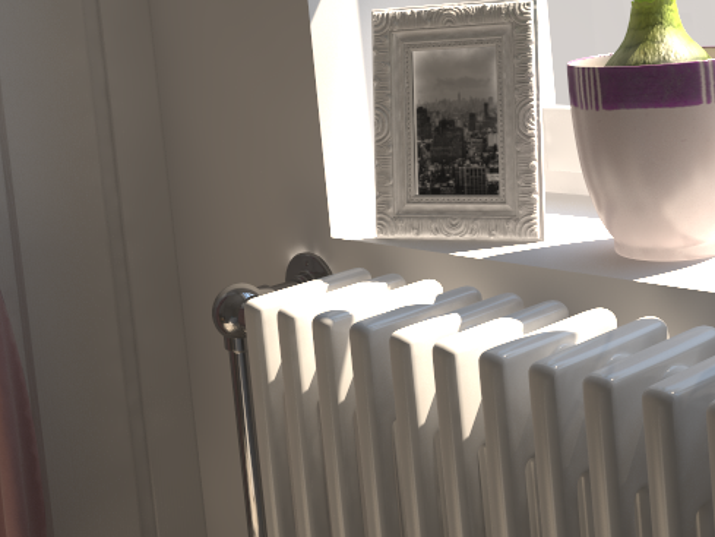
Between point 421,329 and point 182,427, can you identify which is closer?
point 421,329

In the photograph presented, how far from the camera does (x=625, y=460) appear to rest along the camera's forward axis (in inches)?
34.8

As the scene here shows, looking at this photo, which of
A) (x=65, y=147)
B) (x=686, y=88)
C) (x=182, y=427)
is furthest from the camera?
(x=182, y=427)

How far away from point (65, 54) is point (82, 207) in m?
0.17

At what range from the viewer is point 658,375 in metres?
0.90

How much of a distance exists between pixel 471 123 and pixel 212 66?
33 centimetres

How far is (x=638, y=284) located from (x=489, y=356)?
16 cm

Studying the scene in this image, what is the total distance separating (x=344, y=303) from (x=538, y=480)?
28 centimetres

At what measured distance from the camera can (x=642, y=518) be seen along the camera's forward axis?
0.92m

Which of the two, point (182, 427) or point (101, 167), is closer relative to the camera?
point (101, 167)

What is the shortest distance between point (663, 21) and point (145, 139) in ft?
2.17

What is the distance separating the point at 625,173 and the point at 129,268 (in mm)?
656

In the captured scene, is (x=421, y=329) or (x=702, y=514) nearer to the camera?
(x=702, y=514)

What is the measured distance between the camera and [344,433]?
3.62 ft

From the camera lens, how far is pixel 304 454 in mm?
1143

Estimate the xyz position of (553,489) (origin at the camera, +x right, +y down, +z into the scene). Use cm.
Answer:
(13, 15, 92)

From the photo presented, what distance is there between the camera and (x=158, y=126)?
150 centimetres

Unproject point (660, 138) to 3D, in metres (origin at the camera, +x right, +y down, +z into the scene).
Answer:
(0.24, -0.10, 1.03)

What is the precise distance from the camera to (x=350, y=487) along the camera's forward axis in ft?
3.66

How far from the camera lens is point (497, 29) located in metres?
1.20

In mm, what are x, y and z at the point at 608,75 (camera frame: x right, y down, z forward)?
(205, -156, 1040)

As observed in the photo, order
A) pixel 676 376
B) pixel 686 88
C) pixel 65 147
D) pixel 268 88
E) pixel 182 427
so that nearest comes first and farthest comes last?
pixel 676 376 → pixel 686 88 → pixel 268 88 → pixel 65 147 → pixel 182 427

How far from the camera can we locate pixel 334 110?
1.30 meters
